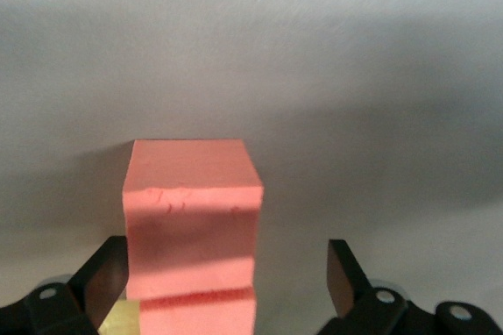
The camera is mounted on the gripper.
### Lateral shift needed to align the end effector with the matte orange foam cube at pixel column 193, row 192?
Left: 1.2 cm.

